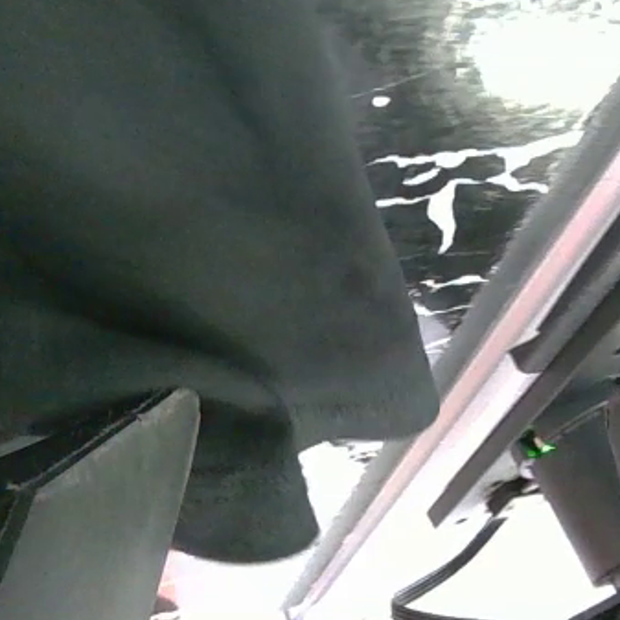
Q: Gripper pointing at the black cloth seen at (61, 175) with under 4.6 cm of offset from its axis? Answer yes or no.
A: No.
